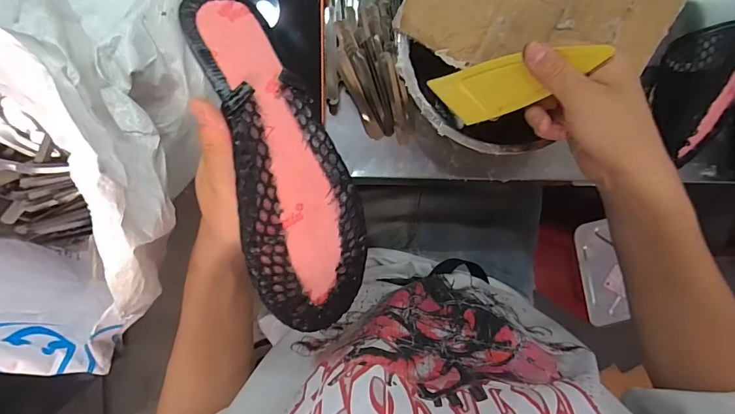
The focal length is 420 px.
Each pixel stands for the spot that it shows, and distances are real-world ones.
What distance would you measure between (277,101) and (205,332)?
7.82 inches

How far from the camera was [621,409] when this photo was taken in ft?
0.974

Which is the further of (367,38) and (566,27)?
(367,38)

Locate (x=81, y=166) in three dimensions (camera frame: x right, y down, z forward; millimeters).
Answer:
(-149, -21, 217)

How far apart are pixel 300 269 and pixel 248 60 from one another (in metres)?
0.138

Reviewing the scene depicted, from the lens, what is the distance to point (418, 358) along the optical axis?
333mm

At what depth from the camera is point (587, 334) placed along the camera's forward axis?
2.969ft

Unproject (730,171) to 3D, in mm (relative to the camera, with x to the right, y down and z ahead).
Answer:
(388, -38, 446)

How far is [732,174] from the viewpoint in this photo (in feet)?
1.459

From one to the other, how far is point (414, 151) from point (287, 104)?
0.655 ft

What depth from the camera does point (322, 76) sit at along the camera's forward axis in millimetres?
424

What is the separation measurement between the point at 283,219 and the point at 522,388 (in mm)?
194

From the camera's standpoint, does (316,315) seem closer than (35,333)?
Yes

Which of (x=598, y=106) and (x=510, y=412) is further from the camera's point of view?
(x=598, y=106)

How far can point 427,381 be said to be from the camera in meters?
0.308

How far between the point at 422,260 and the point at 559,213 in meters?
0.522

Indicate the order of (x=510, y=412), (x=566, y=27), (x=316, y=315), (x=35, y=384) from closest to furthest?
(x=510, y=412), (x=316, y=315), (x=566, y=27), (x=35, y=384)

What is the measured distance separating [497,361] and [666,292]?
0.455ft

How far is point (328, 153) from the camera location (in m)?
0.280

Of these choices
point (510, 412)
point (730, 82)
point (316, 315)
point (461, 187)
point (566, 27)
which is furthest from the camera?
point (461, 187)

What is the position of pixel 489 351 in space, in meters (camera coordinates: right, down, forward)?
(0.106, 0.125, 0.361)

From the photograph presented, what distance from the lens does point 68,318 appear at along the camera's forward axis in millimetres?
412

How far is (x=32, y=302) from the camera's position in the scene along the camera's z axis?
40.9 centimetres
